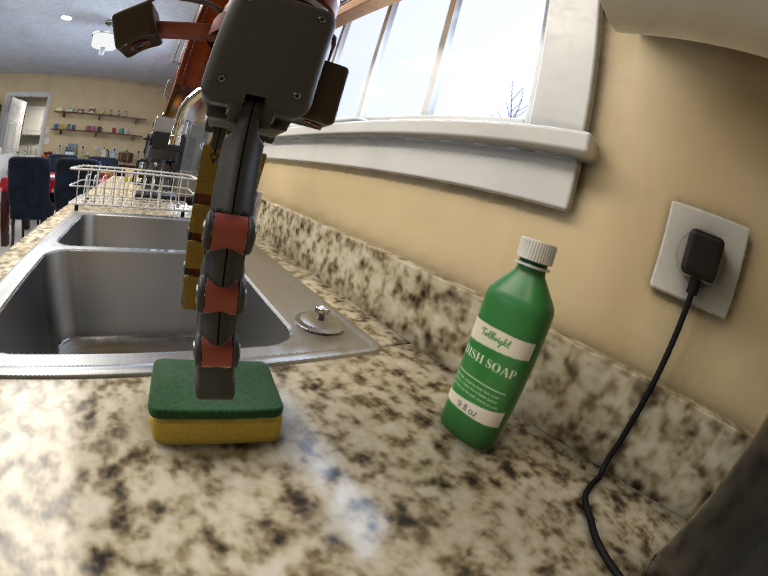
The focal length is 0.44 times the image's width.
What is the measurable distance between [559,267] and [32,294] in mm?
702

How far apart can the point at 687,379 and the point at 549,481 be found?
160mm

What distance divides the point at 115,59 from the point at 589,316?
5.78 m

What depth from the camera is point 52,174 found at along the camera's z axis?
99.77 inches

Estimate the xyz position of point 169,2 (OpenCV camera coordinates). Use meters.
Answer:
(-1.769, -2.354, 1.686)

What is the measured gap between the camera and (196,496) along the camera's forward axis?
0.15 meters

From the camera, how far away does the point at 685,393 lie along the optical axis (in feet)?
0.70

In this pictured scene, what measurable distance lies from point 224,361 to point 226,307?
25mm

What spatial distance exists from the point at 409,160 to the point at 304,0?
0.36 m

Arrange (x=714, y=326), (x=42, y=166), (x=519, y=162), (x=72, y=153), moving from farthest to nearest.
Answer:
(x=72, y=153), (x=42, y=166), (x=519, y=162), (x=714, y=326)

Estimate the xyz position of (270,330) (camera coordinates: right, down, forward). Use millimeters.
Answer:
(-157, 59, 451)

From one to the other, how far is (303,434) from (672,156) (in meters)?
0.41

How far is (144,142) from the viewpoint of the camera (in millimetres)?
4813

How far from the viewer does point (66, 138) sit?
12.309ft

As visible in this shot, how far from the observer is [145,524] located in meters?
0.12

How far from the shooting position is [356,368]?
0.36 meters

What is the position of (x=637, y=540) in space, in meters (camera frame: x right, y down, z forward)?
(0.202, 0.201, 0.162)

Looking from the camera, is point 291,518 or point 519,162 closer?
point 291,518

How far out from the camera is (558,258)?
12.78 inches

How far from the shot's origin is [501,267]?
1.241ft

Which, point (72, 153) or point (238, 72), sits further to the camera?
point (72, 153)

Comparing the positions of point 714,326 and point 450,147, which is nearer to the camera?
point 714,326

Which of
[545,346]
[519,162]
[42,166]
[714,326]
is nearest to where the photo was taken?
[714,326]
